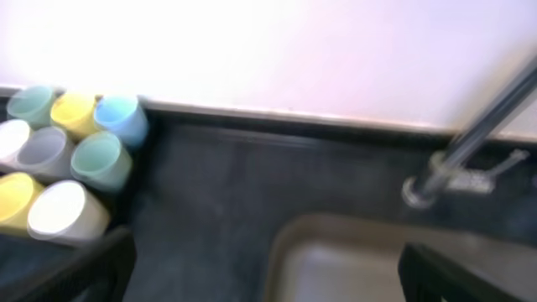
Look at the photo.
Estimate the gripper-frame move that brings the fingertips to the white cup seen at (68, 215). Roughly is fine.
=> Shift 0.27 meters left, 0.18 meters down and 0.21 meters forward.
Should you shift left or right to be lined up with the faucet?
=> Right, no doubt.
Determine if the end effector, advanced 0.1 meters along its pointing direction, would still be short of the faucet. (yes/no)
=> yes
